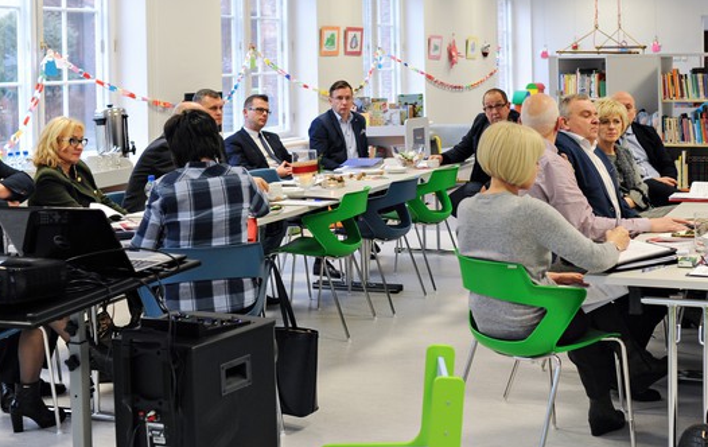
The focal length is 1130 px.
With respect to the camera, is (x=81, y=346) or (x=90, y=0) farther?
(x=90, y=0)

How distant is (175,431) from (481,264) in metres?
1.36

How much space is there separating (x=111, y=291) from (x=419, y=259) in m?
6.32

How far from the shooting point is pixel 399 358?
587 cm

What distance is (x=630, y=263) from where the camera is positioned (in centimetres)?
391

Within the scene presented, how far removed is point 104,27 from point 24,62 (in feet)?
3.03

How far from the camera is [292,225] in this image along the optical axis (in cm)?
729

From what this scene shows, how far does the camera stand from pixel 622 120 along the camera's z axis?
6.21 m

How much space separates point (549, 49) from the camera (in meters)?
17.7

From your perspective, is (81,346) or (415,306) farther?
(415,306)

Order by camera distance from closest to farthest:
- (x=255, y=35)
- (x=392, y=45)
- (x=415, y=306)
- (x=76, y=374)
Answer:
1. (x=76, y=374)
2. (x=415, y=306)
3. (x=255, y=35)
4. (x=392, y=45)

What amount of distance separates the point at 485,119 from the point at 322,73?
3.02 meters

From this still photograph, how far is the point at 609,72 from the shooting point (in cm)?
1025

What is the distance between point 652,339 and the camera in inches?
240

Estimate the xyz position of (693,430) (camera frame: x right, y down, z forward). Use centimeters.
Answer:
(111, 67, 364)

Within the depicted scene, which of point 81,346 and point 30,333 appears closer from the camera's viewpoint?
point 81,346

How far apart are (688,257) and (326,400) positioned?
74.6 inches

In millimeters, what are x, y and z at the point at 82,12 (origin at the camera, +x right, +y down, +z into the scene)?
(-2004, -1560, 8477)

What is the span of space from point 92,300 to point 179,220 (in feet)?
6.20

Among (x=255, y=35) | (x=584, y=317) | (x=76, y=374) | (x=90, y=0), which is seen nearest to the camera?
(x=76, y=374)

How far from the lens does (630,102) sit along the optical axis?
7.57 meters

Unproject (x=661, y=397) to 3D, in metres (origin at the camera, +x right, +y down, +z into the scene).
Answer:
(1.35, 0.77, 4.92)

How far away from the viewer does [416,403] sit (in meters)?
5.07
